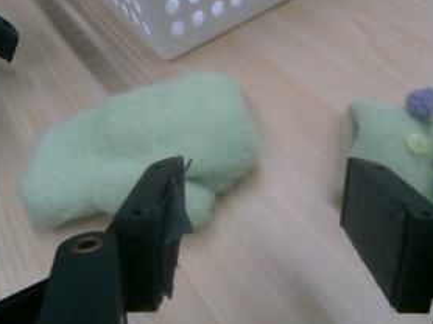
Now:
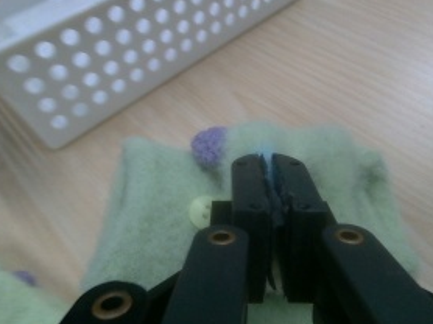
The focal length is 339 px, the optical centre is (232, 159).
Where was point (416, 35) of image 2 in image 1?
out of view
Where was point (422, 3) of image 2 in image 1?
out of view
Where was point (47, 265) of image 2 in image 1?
hidden
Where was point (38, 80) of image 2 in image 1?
out of view
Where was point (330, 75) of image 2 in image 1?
out of view
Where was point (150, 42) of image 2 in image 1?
out of view
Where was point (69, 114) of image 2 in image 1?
[188, 21]
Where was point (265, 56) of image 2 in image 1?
out of view
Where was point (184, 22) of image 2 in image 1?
out of view
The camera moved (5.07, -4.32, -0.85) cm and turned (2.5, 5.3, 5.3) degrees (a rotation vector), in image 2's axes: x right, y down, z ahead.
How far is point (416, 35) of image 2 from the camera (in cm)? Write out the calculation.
Match in image 1: out of view, so can't triangulate
Depth ≈ 27.8 cm
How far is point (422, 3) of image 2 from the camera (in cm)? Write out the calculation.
Match in image 1: out of view, so can't triangulate
Depth ≈ 30.3 cm
